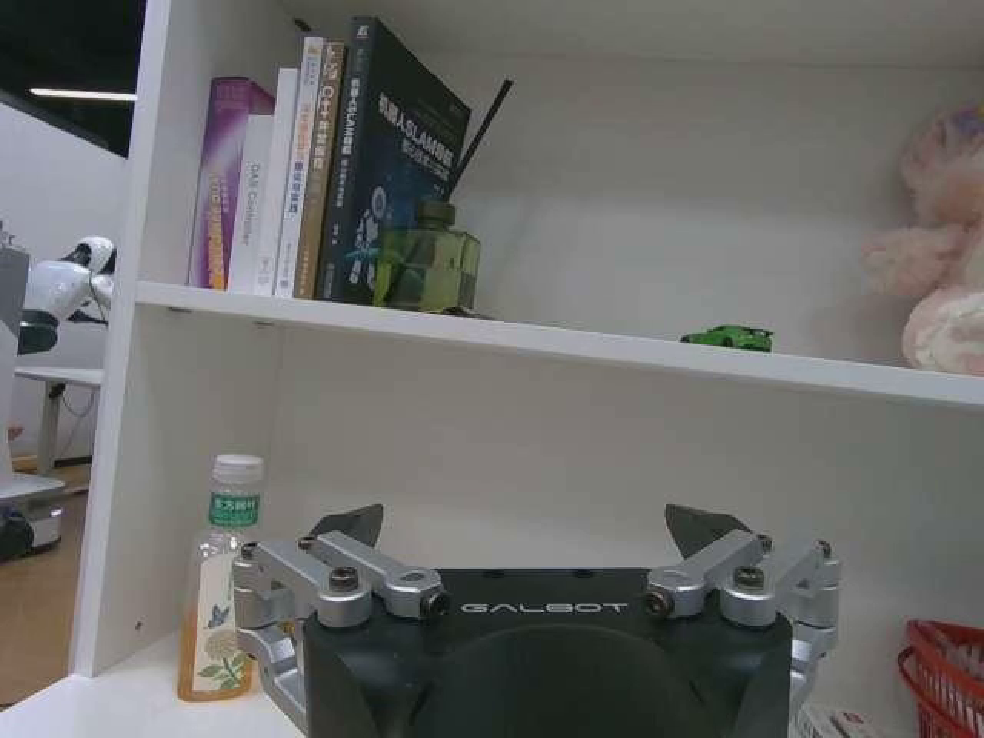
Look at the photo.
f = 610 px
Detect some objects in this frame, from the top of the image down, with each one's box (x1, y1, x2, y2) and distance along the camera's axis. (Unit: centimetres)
- black book: [315, 17, 470, 304]; 59.3 cm
- white book: [274, 37, 326, 297]; 53.9 cm
- brown book: [294, 42, 346, 298]; 53.6 cm
- white book: [252, 68, 300, 295]; 54.7 cm
- purple book: [188, 77, 274, 289]; 56.2 cm
- pink plush toy: [864, 106, 984, 375]; 51.3 cm
- white book: [228, 115, 274, 294]; 55.6 cm
- green glass diffuser bottle: [374, 201, 480, 312]; 57.5 cm
- green toy car: [681, 324, 773, 352]; 48.5 cm
- red plastic basket: [898, 620, 984, 738]; 50.4 cm

